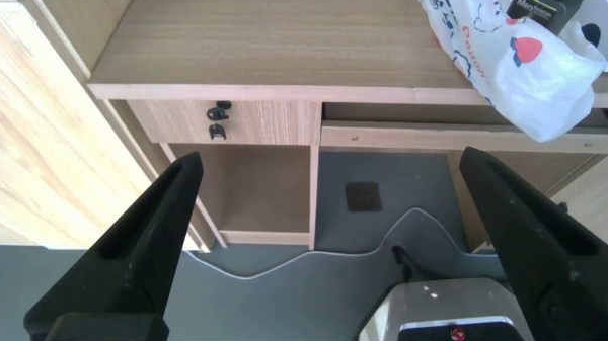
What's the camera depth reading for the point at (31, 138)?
21.5 inches
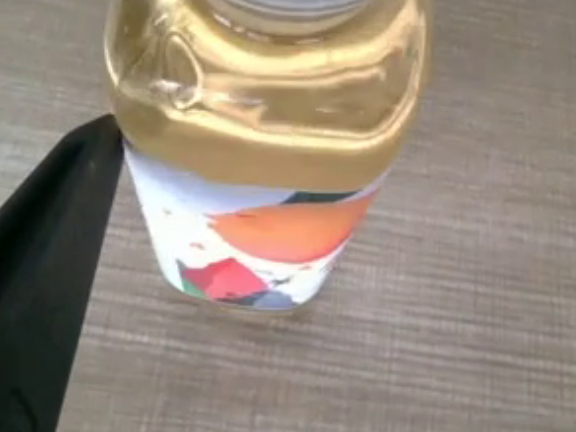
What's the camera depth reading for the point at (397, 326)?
10.0 inches
